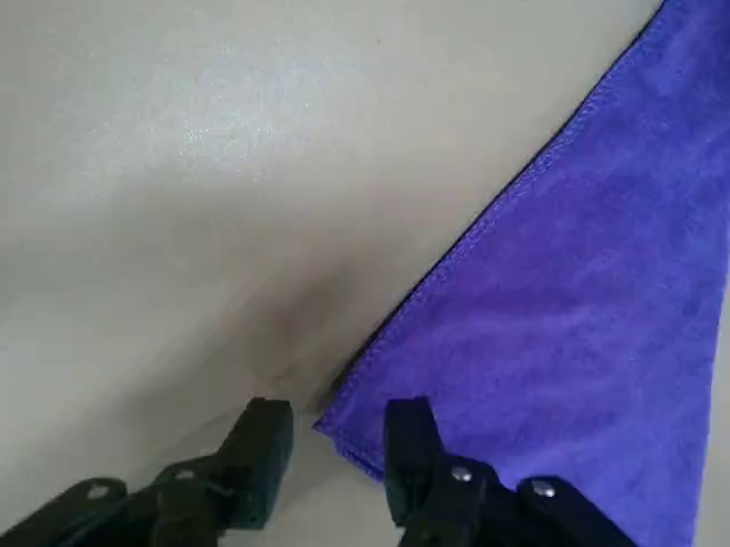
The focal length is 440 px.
which farther the towel seen at x=572, y=319 or the spot at pixel x=242, y=375: The towel seen at x=572, y=319
depth reading for the spot at pixel x=668, y=206: 20.2 cm
the spot at pixel x=220, y=58 depth (from camera): 14.7 cm
depth to the spot at pixel x=211, y=342: 16.4 cm
the towel seen at x=572, y=319 → the spot at pixel x=643, y=192 length: 6.6 cm
lens-to-spot at pixel x=648, y=43 distance: 18.5 cm
camera-to-spot at pixel x=643, y=192 distance: 19.7 cm
